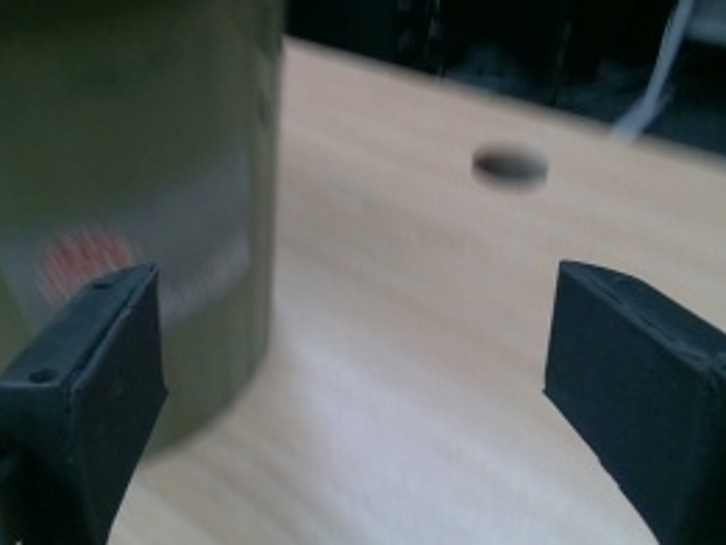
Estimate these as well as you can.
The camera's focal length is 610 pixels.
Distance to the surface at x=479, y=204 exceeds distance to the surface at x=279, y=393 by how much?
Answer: It's 114 mm farther away.
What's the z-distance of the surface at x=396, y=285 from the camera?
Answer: 317 mm, roughly.
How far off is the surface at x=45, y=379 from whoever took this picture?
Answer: It's about 62 mm away.
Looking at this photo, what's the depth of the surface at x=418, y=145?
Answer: About 429 mm.
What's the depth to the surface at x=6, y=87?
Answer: The depth is 117 mm.
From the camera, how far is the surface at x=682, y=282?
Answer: Its depth is about 328 mm.
